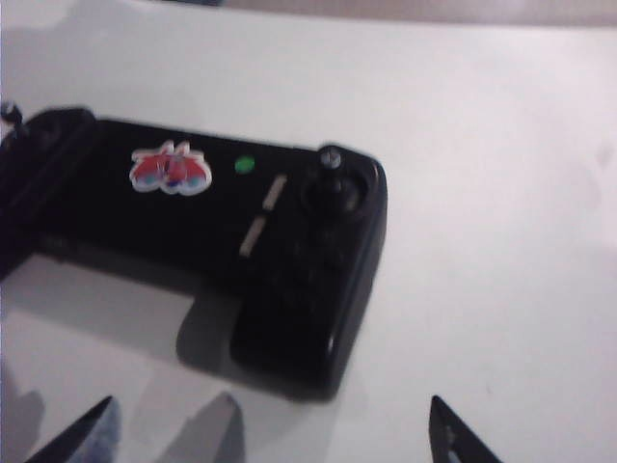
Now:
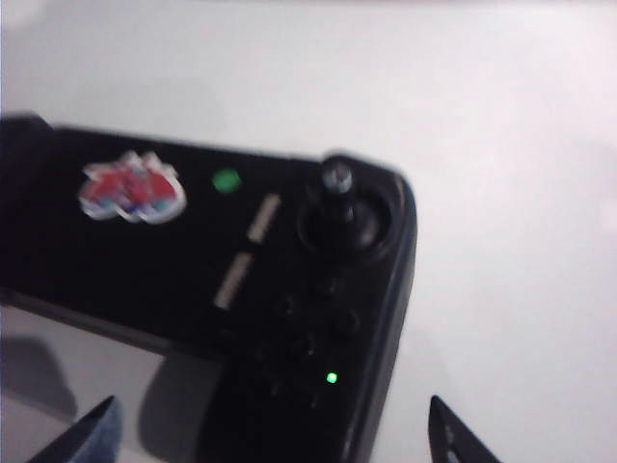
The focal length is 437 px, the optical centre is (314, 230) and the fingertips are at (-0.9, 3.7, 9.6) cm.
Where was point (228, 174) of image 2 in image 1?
[247, 159]
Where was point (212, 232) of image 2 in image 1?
[234, 202]
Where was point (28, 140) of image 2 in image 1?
[83, 129]
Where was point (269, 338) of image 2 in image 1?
[280, 270]
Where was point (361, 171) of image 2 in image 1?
[347, 154]
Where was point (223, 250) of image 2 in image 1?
[244, 215]
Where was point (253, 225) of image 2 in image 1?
[266, 197]
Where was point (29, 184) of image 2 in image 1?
[86, 164]
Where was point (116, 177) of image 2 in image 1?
[157, 160]
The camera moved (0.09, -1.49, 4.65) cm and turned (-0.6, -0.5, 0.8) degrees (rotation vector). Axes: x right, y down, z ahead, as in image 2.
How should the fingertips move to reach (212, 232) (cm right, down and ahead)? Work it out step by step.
Match in image 1: (234, 202)
Lens distortion: small
Without the rotation = (234, 202) rotated by (0.6, 0.5, -0.8) degrees = (237, 199)
Disparity in y = 199 − 232 = -33 px
Pixels from centre = 199 − 230 = -31 px
Depth = (focal length × move down − pixels from centre × move ahead) ÷ disparity = (437 × (-1.49) − (-31) × 4.65) ÷ (-33) = (-651.13 − (-144.15)) ÷ (-33) = -506.98 ÷ (-33) = 15.4 cm
Right of the camera = (x − centre x) × depth ÷ focal length = (212 − 314) × 15.4 ÷ 437 = -3.6 cm
Down from the camera = (y − centre y) × depth ÷ focal length = (232 − 230) × 15.4 ÷ 437 = 0.1 cm
Offset = (right, down, depth) − fingertips = (-3.6, 0.1, 15.4) − (-0.9, 3.7, 9.6) = (-2.7, -3.6, 5.8) cm
Would closing now pinch that exact spot? no
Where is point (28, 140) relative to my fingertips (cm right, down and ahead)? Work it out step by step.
Match in image 1: (83, 129)
Lens distortion: small
Without the rotation = (83, 129) rotated by (0.6, 0.5, -0.8) degrees = (86, 128)
Disparity in x = 86 − 28 = 58 px
Pixels from centre = 86 − 314 = -228 px
Depth = (focal length × move right − pixels from centre × move ahead) ÷ disparity = (437 × 0.09 − (-228) × 4.65) ÷ 58 = (39.33 − (-1060.2)) ÷ 58 = 1099.53 ÷ 58 = 19.0 cm
Right of the camera = (x − centre x) × depth ÷ focal length = (28 − 314) × 19.0 ÷ 437 = -12.4 cm
Down from the camera = (y − centre y) × depth ÷ focal length = (140 − 230) × 19.0 ÷ 437 = -3.9 cm
Offset = (right, down, depth) − fingertips = (-12.4, -3.9, 19.0) − (-0.9, 3.7, 9.6) = (-11.5, -7.6, 9.4) cm
Would closing now pinch that exact spot? no
